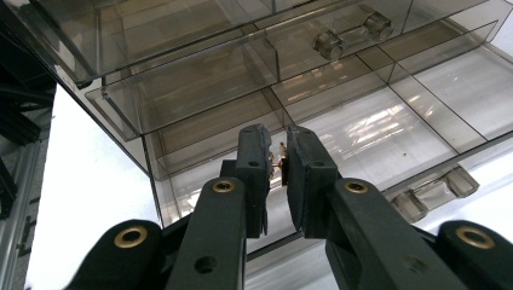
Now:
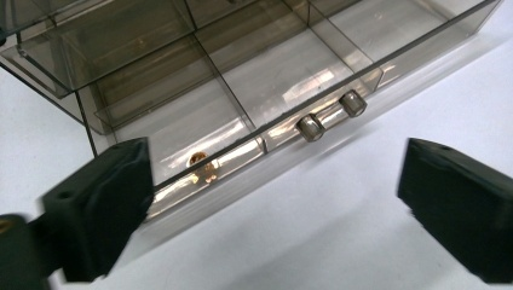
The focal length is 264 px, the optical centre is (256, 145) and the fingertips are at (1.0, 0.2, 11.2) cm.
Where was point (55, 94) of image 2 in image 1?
[123, 137]
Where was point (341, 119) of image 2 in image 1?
[447, 199]
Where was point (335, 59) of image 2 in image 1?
[420, 123]
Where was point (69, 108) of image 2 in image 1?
[134, 152]
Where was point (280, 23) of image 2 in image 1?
[357, 80]
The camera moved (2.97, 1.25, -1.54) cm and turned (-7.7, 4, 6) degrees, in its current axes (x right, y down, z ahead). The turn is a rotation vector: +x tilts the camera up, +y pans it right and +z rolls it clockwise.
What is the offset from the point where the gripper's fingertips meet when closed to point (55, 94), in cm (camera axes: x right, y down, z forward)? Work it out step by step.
In image 1: (123, 137)
Lens distortion: small
With the camera's turn undone = (123, 137) rotated by (7.7, -4, -6) degrees = (96, 116)
Parallax in x = 96 − 55 = 41 px
Pixels from centre = 96 − 256 = -160 px
Depth = (focal length × move right − pixels from centre × move ahead) / parallax = (264 × 2.97 − (-160) × (-1.54)) / 41 = (784.08 − 246.4) / 41 = 537.68 / 41 = 13.1 cm
Right of the camera = (x − centre x) × depth / focal length = (55 − 256) × 13.1 / 264 = -10.0 cm
Down from the camera = (y − centre y) × depth / focal length = (94 − 145) × 13.1 / 264 = -2.5 cm
Offset = (right, down, depth) − fingertips = (-10.0, -2.5, 13.1) − (1.0, 0.2, 11.2) = (-11.0, -2.7, 1.9) cm
If I closed now, would that point be between the fingertips? no
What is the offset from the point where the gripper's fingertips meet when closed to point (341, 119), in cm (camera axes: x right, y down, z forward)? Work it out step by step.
In image 1: (447, 199)
Lens distortion: small
With the camera's turn undone = (447, 199) rotated by (7.7, -4, -6) degrees = (421, 143)
Parallax in x = 421 − 341 = 80 px
Pixels from centre = 421 − 256 = 165 px
Depth = (focal length × move right − pixels from centre × move ahead) / parallax = (264 × 2.97 − 165 × (-1.54)) / 80 = (784.08 − (-254.1)) / 80 = 1038.18 / 80 = 13.0 cm
Right of the camera = (x − centre x) × depth / focal length = (341 − 256) × 13.0 / 264 = 4.2 cm
Down from the camera = (y − centre y) × depth / focal length = (119 − 145) × 13.0 / 264 = -1.3 cm
Offset = (right, down, depth) − fingertips = (4.2, -1.3, 13.0) − (1.0, 0.2, 11.2) = (3.2, -1.5, 1.8) cm
If I closed now, would that point be between the fingertips? no
